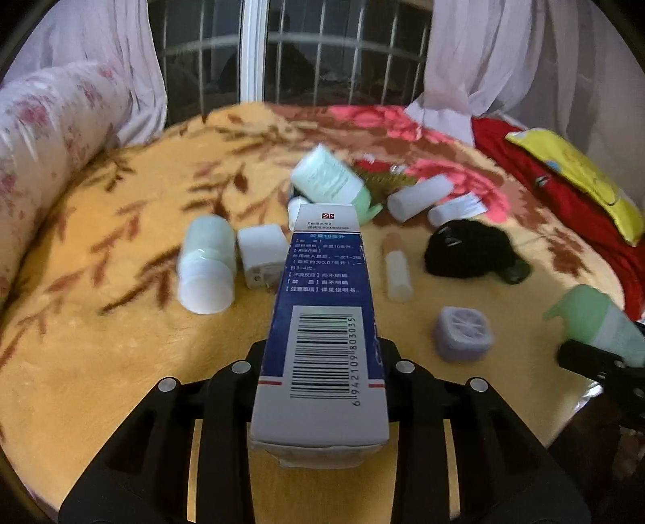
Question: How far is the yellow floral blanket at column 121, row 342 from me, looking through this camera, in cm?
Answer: Roughly 11.1 centimeters from the viewpoint.

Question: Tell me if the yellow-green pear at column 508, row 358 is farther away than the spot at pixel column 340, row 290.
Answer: There isn't a yellow-green pear in this view.

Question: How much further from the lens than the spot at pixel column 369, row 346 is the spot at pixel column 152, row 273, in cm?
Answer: It's 10.7 centimeters farther away.

